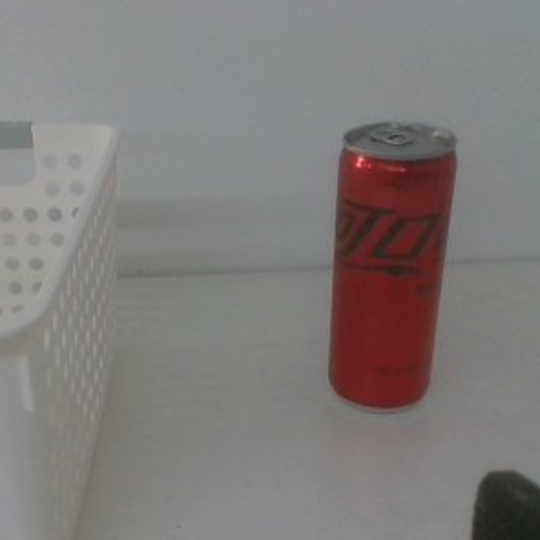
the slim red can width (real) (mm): 54
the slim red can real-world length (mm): 153
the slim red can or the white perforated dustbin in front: white perforated dustbin
